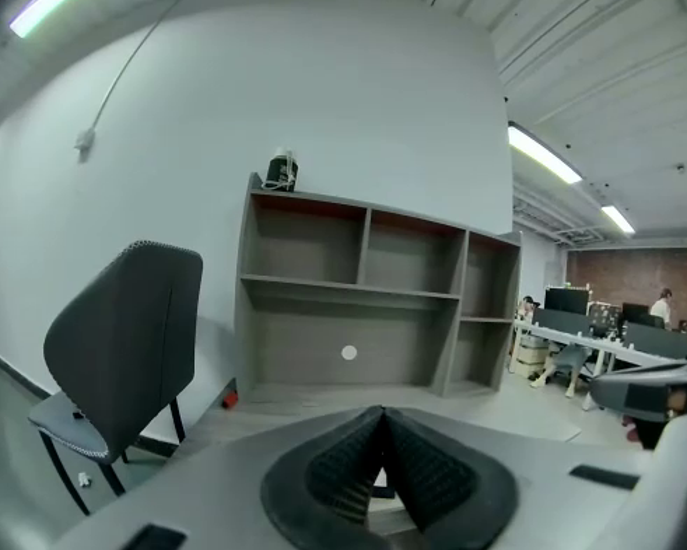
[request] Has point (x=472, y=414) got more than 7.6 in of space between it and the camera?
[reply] Yes.
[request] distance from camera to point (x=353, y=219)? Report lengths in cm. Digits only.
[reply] 64.7
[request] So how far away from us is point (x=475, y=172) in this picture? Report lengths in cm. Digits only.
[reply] 72.2
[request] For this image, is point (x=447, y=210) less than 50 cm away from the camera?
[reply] No.
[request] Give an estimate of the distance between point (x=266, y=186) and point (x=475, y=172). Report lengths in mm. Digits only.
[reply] 763
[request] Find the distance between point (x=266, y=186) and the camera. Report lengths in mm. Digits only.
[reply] 530
